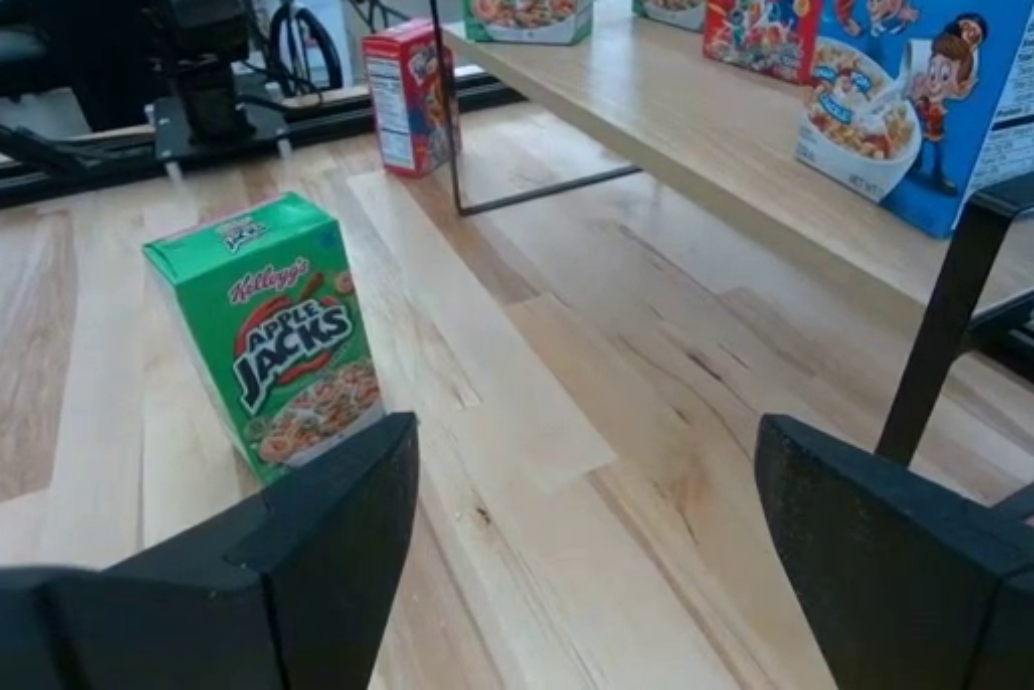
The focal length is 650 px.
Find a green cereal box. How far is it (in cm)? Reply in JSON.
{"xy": [252, 270], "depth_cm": 26.5}
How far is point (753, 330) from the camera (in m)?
0.40
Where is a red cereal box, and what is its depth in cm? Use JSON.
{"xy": [405, 75], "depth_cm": 55.3}
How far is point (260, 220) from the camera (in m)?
0.28
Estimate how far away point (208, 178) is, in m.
0.63
